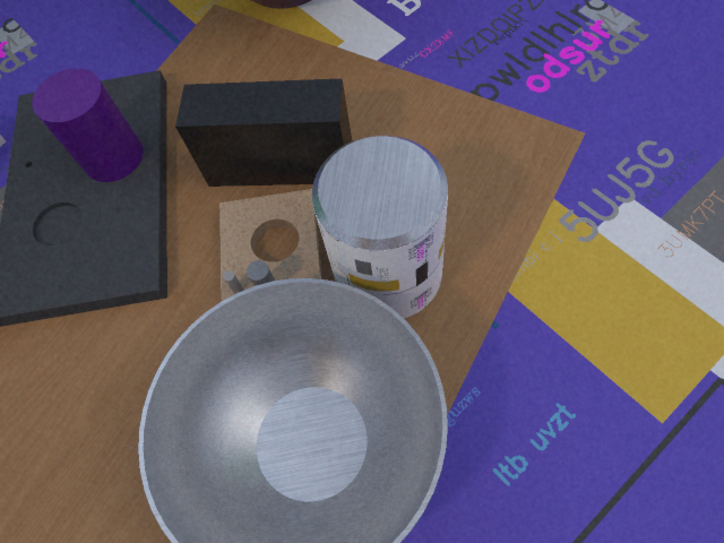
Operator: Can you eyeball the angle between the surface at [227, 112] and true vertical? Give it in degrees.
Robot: 90 degrees.
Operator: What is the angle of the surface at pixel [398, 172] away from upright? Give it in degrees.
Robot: 90 degrees.
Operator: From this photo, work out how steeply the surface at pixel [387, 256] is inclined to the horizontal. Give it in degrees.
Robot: 90 degrees.
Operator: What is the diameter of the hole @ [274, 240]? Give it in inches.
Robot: 1.4 inches.
